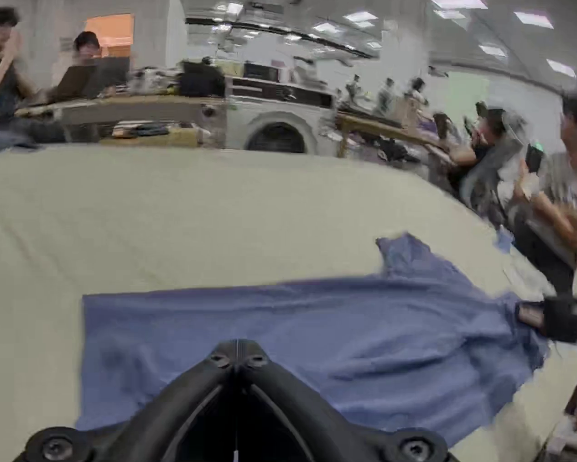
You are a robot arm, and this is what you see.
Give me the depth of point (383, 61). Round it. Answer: 552 cm
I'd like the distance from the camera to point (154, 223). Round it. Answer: 40 cm
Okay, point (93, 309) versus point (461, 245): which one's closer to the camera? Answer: point (93, 309)
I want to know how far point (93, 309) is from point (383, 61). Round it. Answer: 738 cm
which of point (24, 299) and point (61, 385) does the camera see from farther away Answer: point (24, 299)
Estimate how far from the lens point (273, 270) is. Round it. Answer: 38 cm
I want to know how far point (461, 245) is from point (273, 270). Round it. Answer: 60 cm
